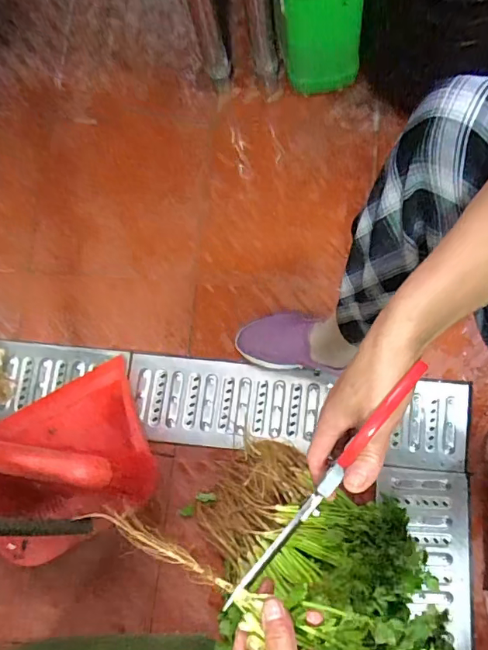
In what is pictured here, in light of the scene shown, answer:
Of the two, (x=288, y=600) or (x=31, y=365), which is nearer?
(x=288, y=600)

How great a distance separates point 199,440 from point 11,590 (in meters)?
0.39

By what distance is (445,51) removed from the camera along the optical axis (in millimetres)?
896

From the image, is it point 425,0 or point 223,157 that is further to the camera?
point 223,157

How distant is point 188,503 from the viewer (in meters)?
0.79

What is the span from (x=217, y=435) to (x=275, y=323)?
21.2 cm

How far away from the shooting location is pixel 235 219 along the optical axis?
0.99m

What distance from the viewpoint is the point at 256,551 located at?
702 mm

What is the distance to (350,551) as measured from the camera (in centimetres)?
63.0

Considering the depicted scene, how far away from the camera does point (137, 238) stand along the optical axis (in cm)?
102.0

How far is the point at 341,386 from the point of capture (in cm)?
35.7

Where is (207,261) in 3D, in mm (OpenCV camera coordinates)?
(-61, -108, 984)

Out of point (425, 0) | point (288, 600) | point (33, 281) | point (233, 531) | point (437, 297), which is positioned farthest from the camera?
point (33, 281)

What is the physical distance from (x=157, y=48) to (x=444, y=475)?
3.041 feet

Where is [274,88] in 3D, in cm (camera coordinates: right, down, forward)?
(6.8, -43.7, 101.8)

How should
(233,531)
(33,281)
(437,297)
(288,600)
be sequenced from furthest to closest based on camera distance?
(33,281)
(233,531)
(288,600)
(437,297)

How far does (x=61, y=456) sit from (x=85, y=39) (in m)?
0.80

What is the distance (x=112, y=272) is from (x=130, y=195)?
146 millimetres

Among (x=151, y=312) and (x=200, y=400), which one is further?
(x=151, y=312)

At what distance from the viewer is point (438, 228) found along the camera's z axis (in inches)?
17.07

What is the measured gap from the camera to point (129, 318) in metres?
0.93

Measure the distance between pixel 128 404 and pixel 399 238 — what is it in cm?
48.7

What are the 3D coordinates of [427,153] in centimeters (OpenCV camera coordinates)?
(15.2, -13.6, 41.1)
